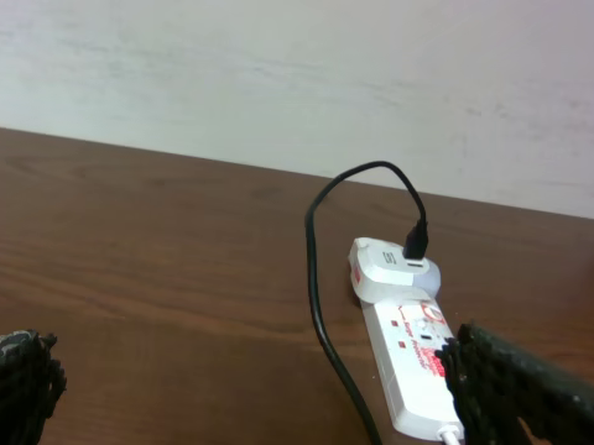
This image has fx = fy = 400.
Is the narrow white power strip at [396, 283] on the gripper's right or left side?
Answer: Right.
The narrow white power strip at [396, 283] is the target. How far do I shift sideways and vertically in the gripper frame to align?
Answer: Right 13.2 cm / down 11.9 cm.
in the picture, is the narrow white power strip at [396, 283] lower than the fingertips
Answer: No.
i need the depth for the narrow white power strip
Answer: Approximately 34.2 cm.
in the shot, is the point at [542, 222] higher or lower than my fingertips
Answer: Higher.
